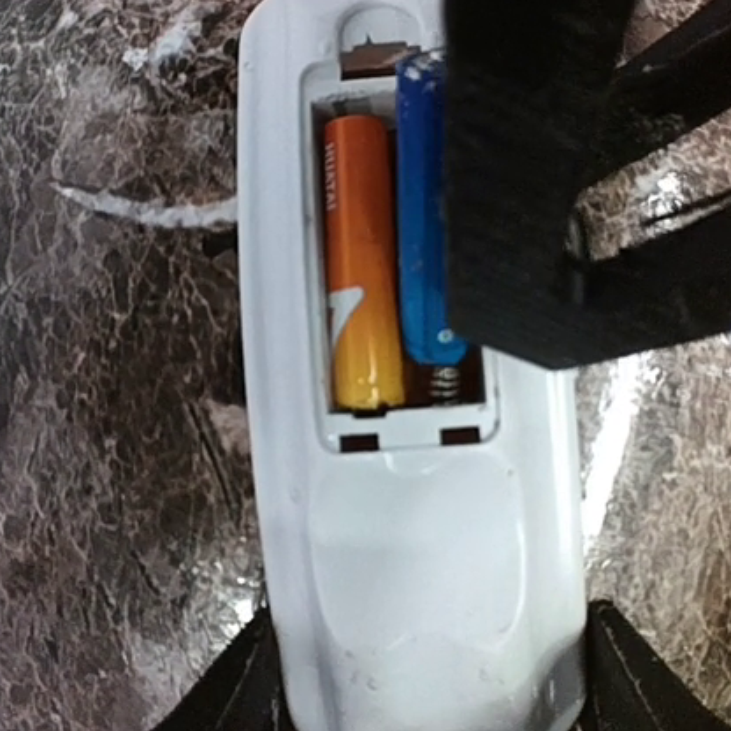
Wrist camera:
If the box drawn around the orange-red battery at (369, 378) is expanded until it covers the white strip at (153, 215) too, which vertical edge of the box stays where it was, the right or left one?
right

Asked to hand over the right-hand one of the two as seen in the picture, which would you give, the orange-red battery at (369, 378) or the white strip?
the orange-red battery

